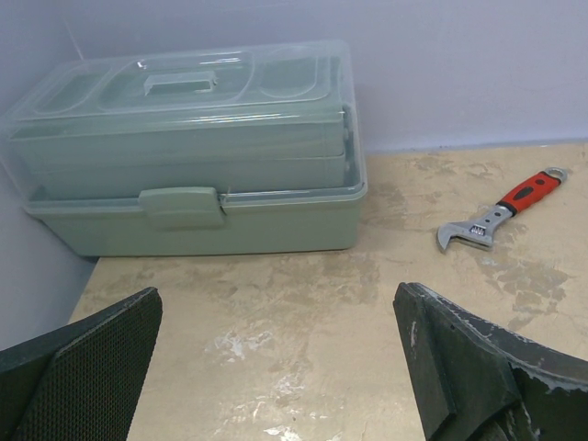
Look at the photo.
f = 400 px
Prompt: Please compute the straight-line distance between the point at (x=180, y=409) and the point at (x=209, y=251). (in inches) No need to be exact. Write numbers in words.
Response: eight inches

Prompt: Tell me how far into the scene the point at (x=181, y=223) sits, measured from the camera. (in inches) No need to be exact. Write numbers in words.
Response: nineteen inches

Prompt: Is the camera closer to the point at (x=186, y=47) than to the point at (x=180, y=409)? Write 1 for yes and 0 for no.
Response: 0

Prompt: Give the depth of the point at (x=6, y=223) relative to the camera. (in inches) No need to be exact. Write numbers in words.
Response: eighteen inches

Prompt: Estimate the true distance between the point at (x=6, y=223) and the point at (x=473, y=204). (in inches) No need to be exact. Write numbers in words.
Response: twenty-four inches

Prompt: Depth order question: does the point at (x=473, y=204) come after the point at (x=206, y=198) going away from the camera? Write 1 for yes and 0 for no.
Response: 1

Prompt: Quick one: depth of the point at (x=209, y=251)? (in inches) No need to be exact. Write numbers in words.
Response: twenty-one inches

